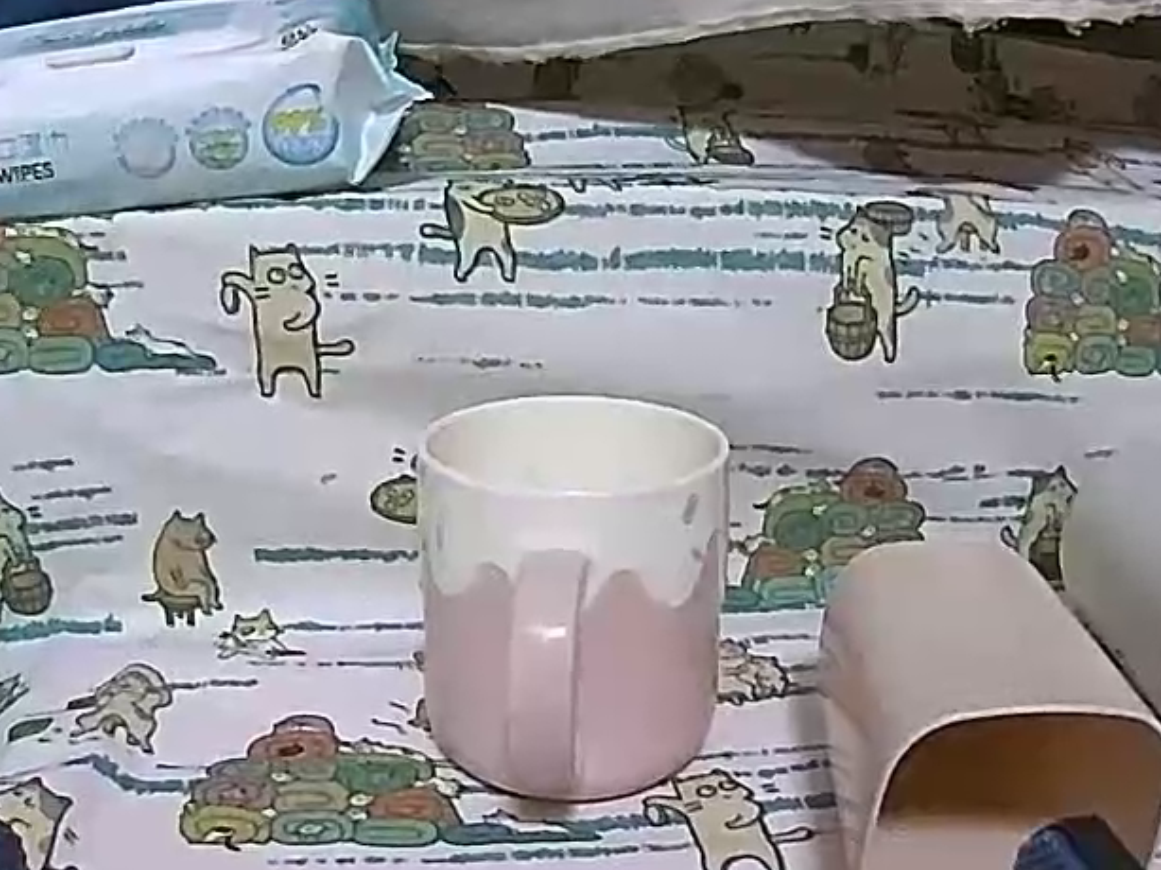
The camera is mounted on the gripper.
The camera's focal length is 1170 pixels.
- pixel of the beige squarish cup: (999, 757)
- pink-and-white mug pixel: (573, 594)
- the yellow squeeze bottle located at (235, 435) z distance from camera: no yellow squeeze bottle visible
